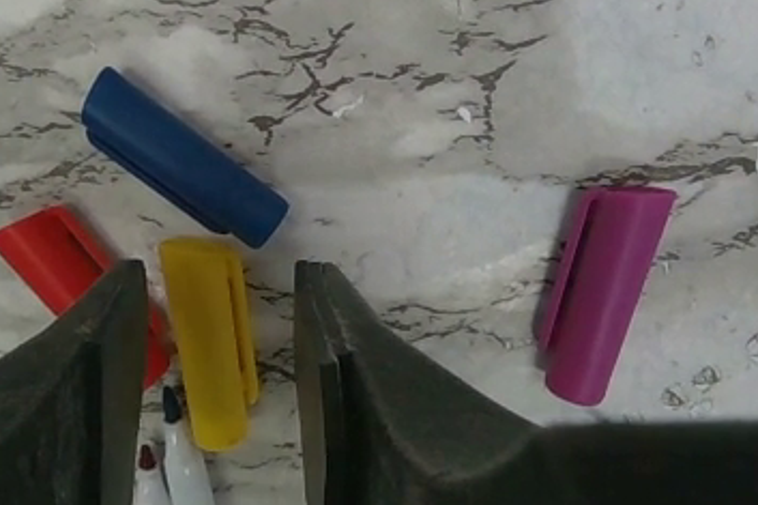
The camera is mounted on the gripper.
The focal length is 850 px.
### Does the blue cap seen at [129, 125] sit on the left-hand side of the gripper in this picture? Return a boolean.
True

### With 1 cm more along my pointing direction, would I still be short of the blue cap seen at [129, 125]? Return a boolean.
True

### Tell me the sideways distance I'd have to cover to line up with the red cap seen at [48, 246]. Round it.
To line the gripper up with the red cap seen at [48, 246], it needs to move 3 cm to the left.

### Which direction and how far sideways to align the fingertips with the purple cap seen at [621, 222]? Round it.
The lateral move that lines the hand up with the purple cap seen at [621, 222] is 7 cm to the right.

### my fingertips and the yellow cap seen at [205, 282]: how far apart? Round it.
The yellow cap seen at [205, 282] sits 1 cm from the gripper's fingertips.

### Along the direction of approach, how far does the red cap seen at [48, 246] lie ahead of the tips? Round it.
Along the tool axis, the red cap seen at [48, 246] sits beyond the tool tip by 1 cm.

